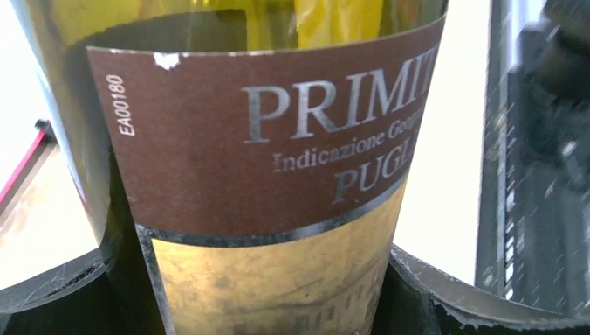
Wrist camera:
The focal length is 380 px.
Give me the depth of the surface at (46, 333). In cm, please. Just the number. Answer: 7.0
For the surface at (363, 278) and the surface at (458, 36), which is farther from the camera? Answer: surface at (458, 36)
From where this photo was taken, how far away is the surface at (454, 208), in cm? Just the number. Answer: 35.8
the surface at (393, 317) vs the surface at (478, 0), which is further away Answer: surface at (478, 0)
